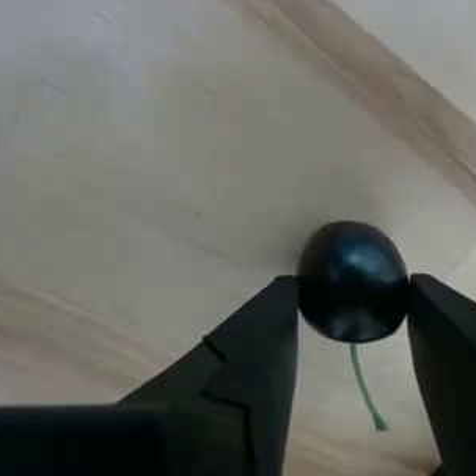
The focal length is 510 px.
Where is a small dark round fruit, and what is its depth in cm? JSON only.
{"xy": [351, 270], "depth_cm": 10.3}
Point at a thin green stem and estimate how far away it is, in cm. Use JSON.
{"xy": [377, 428], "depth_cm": 14.8}
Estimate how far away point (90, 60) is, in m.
0.096
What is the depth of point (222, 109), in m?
0.103
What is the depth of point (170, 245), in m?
0.114
